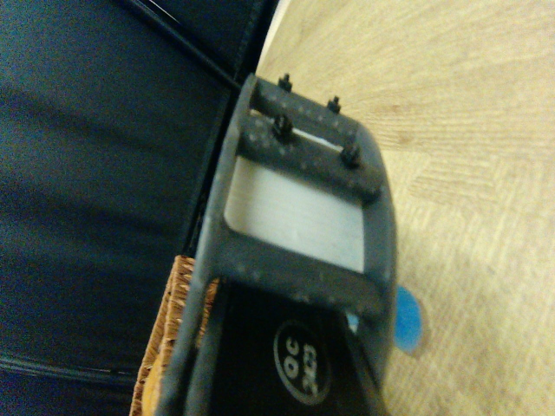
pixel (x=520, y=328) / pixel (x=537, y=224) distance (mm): 31
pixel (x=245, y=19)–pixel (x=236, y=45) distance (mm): 72
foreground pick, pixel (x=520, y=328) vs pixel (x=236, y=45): pixel (x=520, y=328)
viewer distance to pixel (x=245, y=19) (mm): 648
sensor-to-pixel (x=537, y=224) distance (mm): 72
